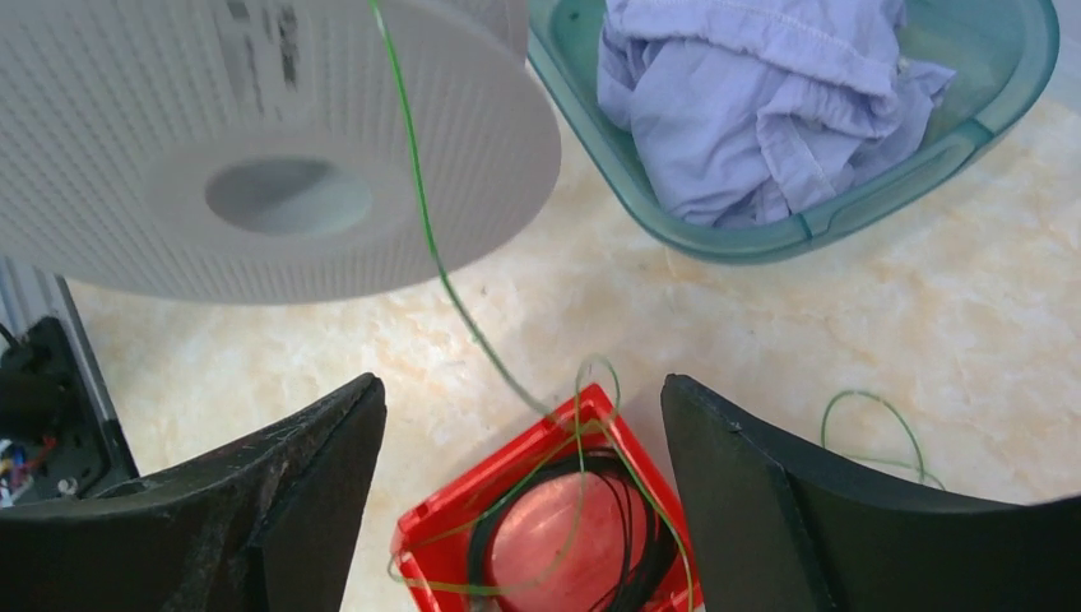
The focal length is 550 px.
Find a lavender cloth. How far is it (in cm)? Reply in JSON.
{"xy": [771, 101], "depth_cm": 33.6}
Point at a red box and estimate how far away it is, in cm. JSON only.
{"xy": [434, 561], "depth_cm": 35.1}
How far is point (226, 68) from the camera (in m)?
0.127
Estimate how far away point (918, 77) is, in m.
0.351
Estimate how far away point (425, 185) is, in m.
0.188
